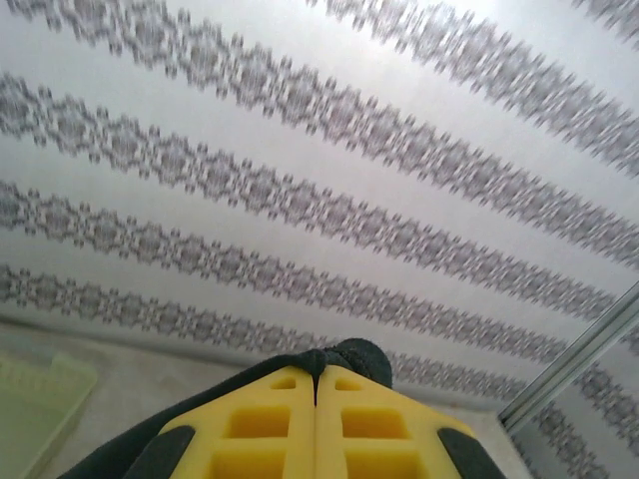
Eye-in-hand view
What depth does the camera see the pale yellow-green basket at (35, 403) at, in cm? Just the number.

51.6

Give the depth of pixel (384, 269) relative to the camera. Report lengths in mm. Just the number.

652

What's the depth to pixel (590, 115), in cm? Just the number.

55.4

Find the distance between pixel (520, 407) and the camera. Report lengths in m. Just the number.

0.906

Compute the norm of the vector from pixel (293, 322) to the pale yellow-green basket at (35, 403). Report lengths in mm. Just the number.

382

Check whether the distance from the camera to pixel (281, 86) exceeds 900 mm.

nope

